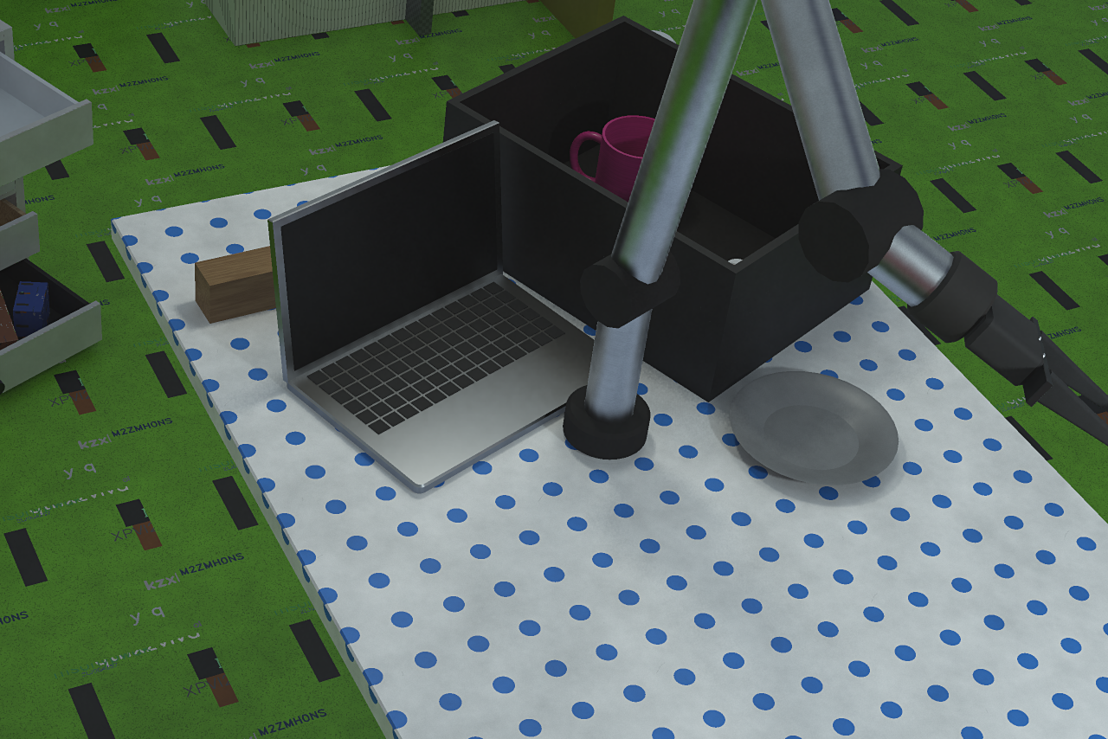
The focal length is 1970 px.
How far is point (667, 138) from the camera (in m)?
1.727
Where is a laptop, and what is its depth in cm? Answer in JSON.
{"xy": [419, 315], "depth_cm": 209.6}
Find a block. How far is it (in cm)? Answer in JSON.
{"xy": [235, 285], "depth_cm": 205.0}
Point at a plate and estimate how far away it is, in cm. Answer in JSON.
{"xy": [814, 427], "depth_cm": 203.9}
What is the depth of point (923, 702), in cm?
177.0
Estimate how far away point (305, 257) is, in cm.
194.1
